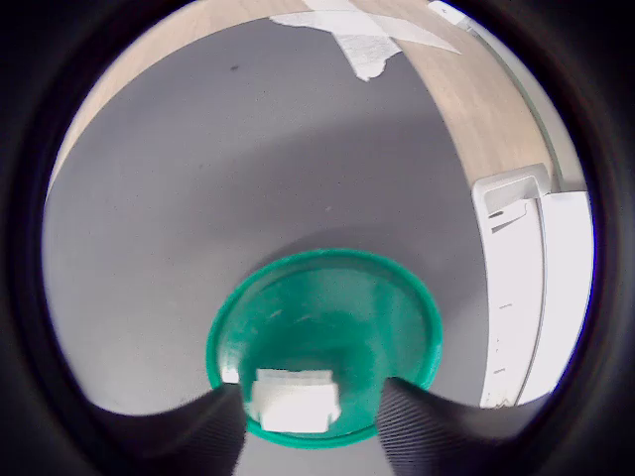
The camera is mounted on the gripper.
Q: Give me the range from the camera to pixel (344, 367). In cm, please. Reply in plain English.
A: Depth: 8.9 centimetres.
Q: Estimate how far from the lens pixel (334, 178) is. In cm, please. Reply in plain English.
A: Estimated at 8.8 centimetres.
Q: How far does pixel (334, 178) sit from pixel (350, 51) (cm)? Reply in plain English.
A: About 6.3 centimetres.
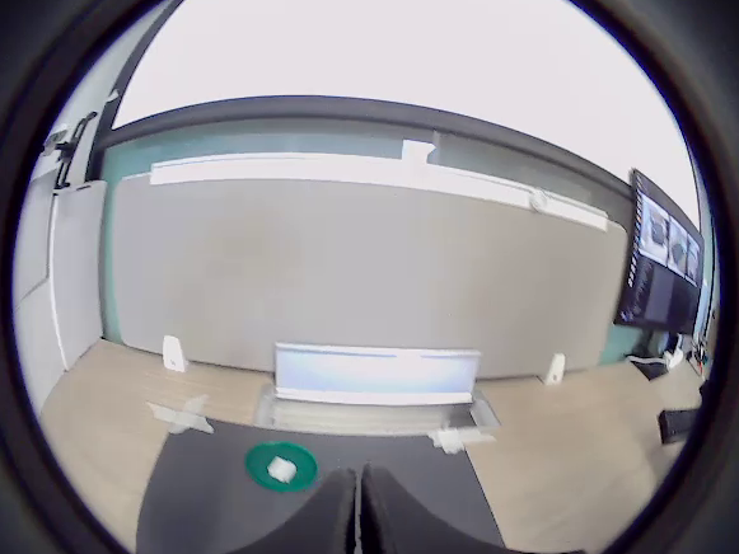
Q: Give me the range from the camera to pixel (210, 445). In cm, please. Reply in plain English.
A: Depth: 35.3 centimetres.
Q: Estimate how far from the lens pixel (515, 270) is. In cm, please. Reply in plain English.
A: Estimated at 52.3 centimetres.
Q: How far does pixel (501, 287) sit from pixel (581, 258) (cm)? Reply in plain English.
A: About 18.2 centimetres.
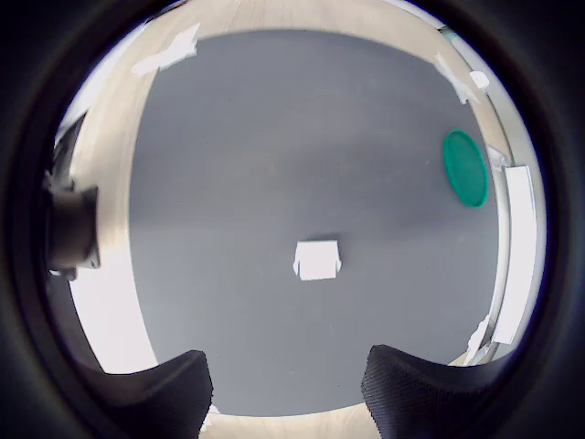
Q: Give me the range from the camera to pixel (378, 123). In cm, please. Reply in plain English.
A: Depth: 18.5 centimetres.
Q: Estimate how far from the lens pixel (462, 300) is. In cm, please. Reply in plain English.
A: Estimated at 19.5 centimetres.
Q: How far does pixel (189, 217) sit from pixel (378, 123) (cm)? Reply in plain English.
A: About 16.2 centimetres.
